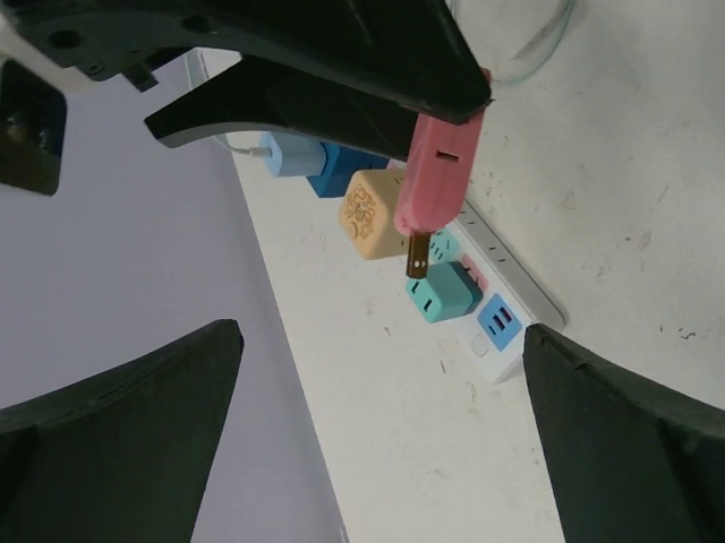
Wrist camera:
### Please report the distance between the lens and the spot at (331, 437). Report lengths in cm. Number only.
72

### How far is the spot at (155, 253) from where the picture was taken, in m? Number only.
0.78

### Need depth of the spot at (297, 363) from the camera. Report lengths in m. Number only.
0.78

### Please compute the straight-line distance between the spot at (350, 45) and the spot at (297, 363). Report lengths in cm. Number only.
68

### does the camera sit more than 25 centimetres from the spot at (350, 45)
no

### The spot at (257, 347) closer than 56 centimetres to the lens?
no

